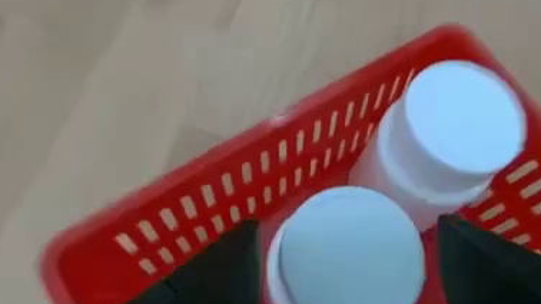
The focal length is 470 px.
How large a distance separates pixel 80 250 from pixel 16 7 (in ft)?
0.479

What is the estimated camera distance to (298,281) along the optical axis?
107mm

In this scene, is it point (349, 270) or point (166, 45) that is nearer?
point (349, 270)

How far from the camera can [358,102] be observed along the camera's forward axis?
158 millimetres

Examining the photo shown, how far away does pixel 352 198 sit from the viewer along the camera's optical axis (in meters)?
0.115

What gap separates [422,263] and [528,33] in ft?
0.581

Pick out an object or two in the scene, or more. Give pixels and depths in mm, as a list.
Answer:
- pill bottle [345, 263]: 109 mm

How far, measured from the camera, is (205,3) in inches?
8.87

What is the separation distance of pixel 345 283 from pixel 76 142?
0.135 m

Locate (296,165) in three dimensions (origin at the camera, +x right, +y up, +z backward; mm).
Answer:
(10, -5, -169)

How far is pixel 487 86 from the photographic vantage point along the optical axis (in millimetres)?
129

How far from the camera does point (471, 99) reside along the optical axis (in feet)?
0.419

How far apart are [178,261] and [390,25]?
149 millimetres

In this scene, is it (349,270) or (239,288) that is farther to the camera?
(349,270)

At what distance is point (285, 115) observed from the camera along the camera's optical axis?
0.141 m

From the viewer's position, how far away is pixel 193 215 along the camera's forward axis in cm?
15.6

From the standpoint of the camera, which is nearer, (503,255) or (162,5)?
(503,255)

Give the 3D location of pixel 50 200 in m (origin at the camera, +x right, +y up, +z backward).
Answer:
(-0.085, -0.019, -0.186)
